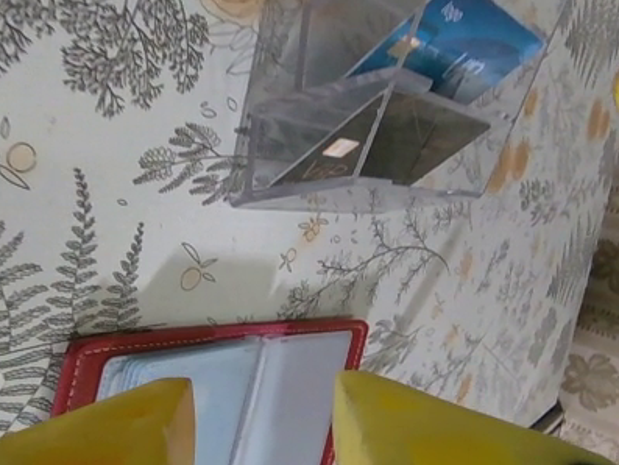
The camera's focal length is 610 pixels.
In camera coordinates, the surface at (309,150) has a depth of 20 centimeters.
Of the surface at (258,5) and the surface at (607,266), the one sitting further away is the surface at (607,266).
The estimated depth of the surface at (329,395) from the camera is 28 centimeters.
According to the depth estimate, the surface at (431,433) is 7 centimeters from the camera.
